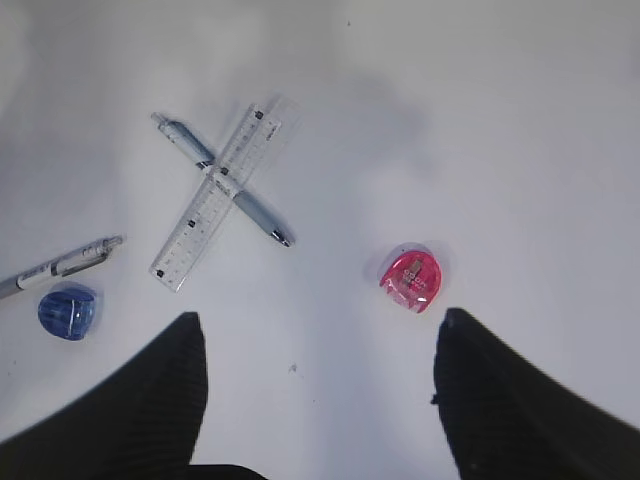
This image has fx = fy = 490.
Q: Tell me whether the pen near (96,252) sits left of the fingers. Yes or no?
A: yes
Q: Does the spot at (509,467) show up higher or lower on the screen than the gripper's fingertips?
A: lower
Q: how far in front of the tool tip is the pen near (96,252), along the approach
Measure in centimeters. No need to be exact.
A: 25
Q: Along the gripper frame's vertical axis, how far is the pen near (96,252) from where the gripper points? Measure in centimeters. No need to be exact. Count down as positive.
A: 11
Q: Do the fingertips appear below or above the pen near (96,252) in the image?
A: below
